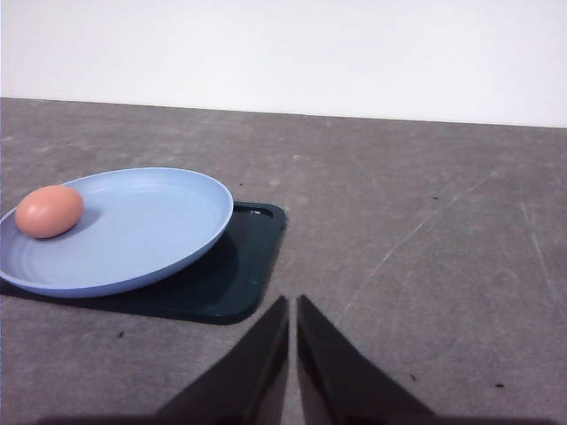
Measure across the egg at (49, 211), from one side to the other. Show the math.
Real span ~ 4.5 cm
Edges: (41, 187), (57, 235)
Span in pixels = sqrt((57 - 41)**2 + (235 - 187)**2) = 51 px
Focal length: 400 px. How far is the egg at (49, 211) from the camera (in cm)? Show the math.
Distance from the camera = focal length * real span / span in pixels = 400 * 4.5 / 51 = 35.3 cm
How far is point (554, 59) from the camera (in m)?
0.632
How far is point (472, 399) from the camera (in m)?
0.241
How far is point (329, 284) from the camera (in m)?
0.328
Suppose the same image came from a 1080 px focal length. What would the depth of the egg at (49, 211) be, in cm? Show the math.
Distance from the camera = focal length * real span / span in pixels = 1080 * 4.5 / 51 = 95.3 cm
